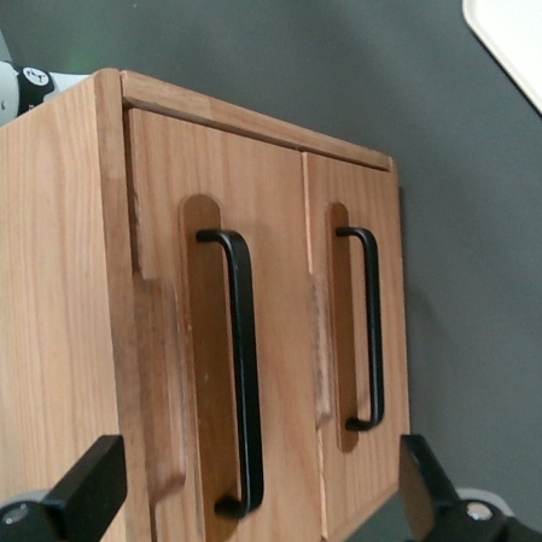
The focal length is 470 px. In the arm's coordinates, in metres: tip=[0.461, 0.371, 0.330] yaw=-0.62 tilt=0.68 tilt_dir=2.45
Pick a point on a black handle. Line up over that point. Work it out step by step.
Black handle: at (231, 240)
Spot straight below the gripper: (519, 311)
Error right in the picture ≈ -0.081 m
Error up in the picture ≈ 0.069 m
Picture right, in the arm's axes = (cos(yaw), sin(yaw)) = (cos(-0.62), sin(-0.62)) = (0.814, -0.581)
Picture up, in the arm's axes = (-sin(yaw), cos(yaw)) = (0.581, 0.814)
Move = error right × picture right + error up × picture up = -0.081 × (0.814, -0.581) + 0.069 × (0.581, 0.814) = (-0.026, 0.103) m
Target = tip + move = (0.461, 0.371) + (-0.026, 0.103) = (0.435, 0.474) m
Distance to move = √((-0.026)² + 0.103²) = 0.106 m
Lined up before moving (within 0.02 m)? 0.106 ≥ 0.02, so no
